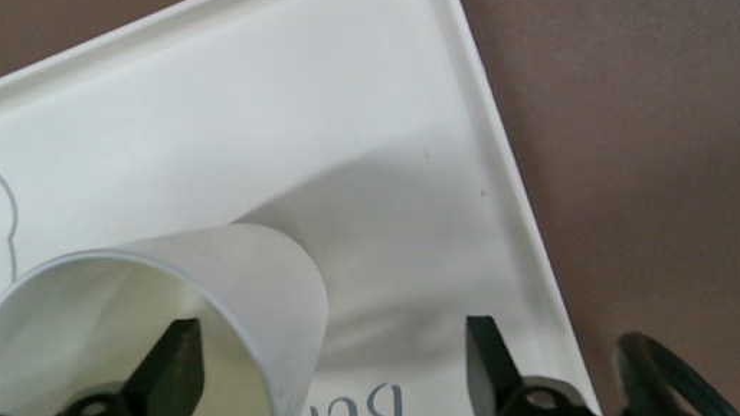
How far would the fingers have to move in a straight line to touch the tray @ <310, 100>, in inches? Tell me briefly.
About 3.1 in.
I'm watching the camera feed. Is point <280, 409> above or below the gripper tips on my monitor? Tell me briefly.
Point <280, 409> appears below the gripper tips in the frame.
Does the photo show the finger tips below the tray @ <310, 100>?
Yes.
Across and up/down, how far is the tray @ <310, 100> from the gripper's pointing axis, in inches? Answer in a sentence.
Move the gripper 0.4 in to the left and 2.6 in up.
